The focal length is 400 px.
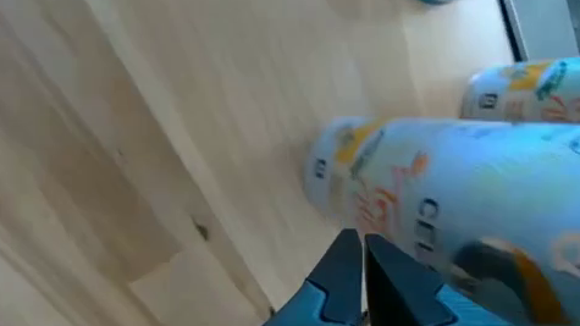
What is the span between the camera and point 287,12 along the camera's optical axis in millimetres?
185

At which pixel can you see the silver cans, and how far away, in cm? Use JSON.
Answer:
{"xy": [546, 205], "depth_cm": 8.1}

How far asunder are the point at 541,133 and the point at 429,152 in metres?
0.031

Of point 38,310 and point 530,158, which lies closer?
point 530,158

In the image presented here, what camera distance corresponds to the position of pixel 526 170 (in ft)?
0.291

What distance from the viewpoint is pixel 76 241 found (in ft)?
0.689

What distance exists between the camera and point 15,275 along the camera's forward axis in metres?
0.203

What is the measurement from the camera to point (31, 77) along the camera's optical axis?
0.644 feet

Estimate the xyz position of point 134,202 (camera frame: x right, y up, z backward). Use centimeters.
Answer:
(-8.0, -2.1, -21.7)

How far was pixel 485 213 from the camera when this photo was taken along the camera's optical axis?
0.091 metres

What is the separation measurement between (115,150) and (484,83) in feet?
0.650

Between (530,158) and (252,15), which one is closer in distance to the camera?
(530,158)

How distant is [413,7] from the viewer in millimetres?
205

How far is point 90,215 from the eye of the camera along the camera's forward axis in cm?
21.1

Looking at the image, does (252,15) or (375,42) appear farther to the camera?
(375,42)

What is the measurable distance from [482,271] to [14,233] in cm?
20.9

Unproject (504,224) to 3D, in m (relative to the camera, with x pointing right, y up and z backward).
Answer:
(0.050, -0.014, -0.087)

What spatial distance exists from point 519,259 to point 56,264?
211 mm
